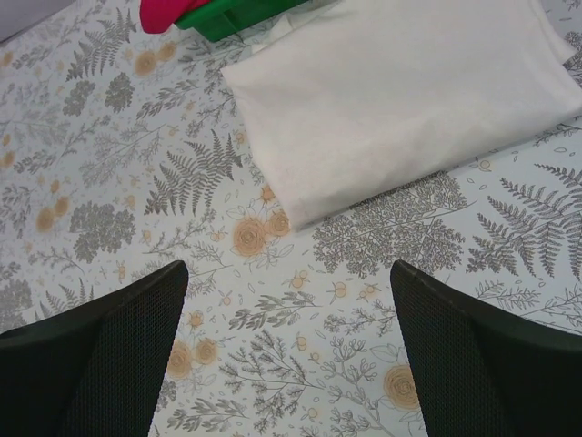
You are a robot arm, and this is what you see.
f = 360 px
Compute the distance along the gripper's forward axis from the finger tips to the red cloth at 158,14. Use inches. 14.2
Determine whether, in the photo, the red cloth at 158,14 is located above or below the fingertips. above
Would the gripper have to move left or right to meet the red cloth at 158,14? left
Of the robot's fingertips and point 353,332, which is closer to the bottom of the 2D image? point 353,332
